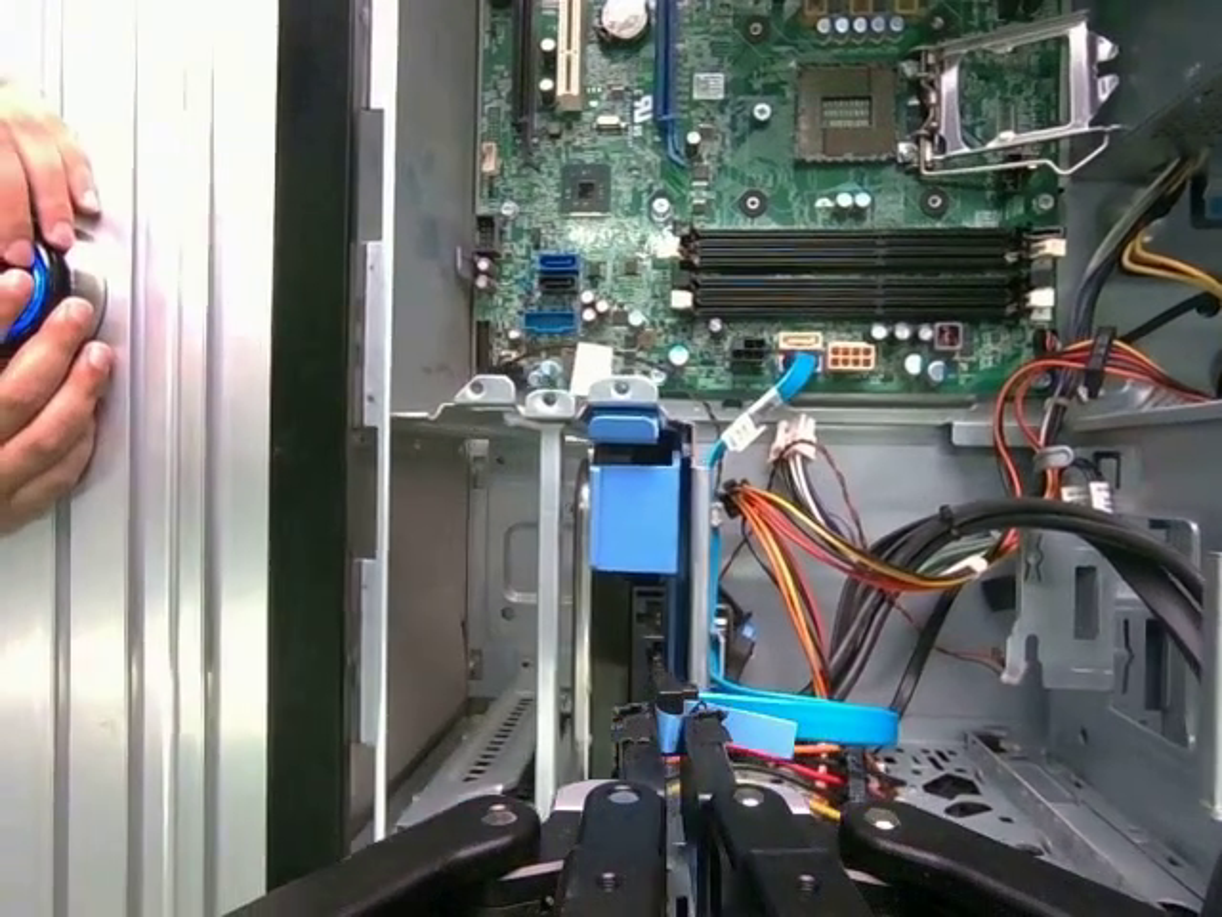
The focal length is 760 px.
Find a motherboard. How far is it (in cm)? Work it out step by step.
Position in the image: (711, 205)
Endpoints: (478, 199), (1058, 199)
Span in the image = 1058 - 478 = 580 px
Physical span ~ 24.4 cm
Depth = focal length * physical span / span in the image = 760 * 24.4 / 580 = 32.0 cm
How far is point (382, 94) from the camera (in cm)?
18.2
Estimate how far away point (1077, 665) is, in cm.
27.0
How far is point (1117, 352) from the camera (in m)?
0.27
